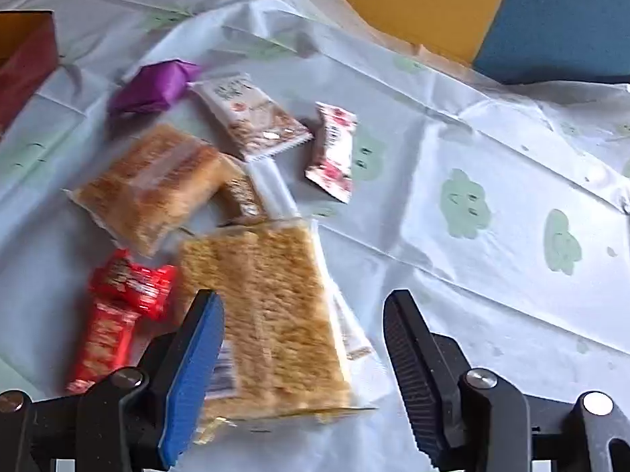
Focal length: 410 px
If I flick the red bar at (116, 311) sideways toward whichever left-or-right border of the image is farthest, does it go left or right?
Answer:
right
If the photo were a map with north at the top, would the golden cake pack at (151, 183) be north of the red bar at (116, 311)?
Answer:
yes
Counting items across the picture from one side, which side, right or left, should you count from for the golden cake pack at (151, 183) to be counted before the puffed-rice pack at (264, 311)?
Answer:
left
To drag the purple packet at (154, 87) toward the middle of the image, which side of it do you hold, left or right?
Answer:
right
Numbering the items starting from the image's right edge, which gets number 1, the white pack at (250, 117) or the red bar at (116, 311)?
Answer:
the white pack
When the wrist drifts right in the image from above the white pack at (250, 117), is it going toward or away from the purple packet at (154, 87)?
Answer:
away from
